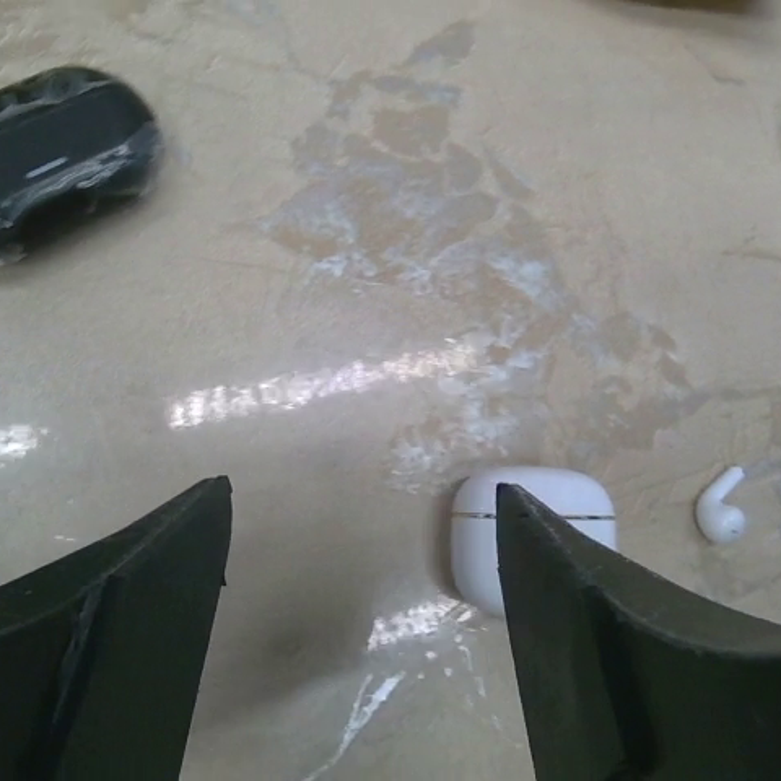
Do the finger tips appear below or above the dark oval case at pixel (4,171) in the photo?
In the photo, the finger tips are below the dark oval case at pixel (4,171).

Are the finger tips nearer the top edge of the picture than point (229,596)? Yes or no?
Yes.

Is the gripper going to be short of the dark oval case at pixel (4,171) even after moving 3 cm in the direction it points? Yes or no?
Yes.

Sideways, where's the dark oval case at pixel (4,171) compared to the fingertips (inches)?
Something like 3 in to the left.

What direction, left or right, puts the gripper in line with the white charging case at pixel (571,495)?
It's right for the white charging case at pixel (571,495).

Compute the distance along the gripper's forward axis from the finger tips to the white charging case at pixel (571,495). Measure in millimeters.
Still 26 mm.

